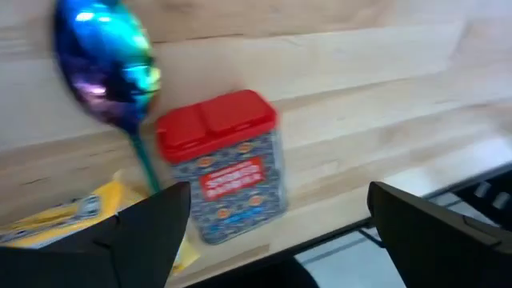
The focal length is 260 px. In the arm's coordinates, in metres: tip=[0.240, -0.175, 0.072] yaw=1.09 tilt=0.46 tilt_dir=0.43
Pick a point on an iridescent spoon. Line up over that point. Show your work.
Iridescent spoon: at (108, 68)
Spot straight below the gripper: (250, 142)
Error right in the picture ≈ -0.060 m
Error up in the picture ≈ 0.039 m
Picture right, in the arm's axes = (cos(yaw), sin(yaw)) = (cos(1.09), sin(1.09)) = (0.462, 0.887)
Picture up, in the arm's axes = (-sin(yaw), cos(yaw)) = (-0.887, 0.462)
Move = error right × picture right + error up × picture up = -0.060 × (0.462, 0.887) + 0.039 × (-0.887, 0.462) = (-0.062, -0.035) m
Target = tip + move = (0.240, -0.175) + (-0.062, -0.035) = (0.178, -0.210) m
Length of the move = √((-0.062)² + (-0.035)²) = 0.071 m
Already lined up (within 0.02 m)? 0.071 ≥ 0.02, so no
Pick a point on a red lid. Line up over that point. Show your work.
Red lid: at (218, 123)
Spot straight below the gripper: (250, 142)
Error right in the picture ≈ -0.014 m
Error up in the picture ≈ 0.010 m
Picture right, in the arm's axes = (cos(yaw), sin(yaw)) = (cos(1.09), sin(1.09)) = (0.462, 0.887)
Picture up, in the arm's axes = (-sin(yaw), cos(yaw)) = (-0.887, 0.462)
Move = error right × picture right + error up × picture up = -0.014 × (0.462, 0.887) + 0.010 × (-0.887, 0.462) = (-0.015, -0.008) m
Target = tip + move = (0.240, -0.175) + (-0.015, -0.008) = (0.225, -0.183) m
Length of the move = √((-0.015)² + (-0.008)²) = 0.017 m
Already lined up (within 0.02 m)? 0.017 < 0.02, so yes
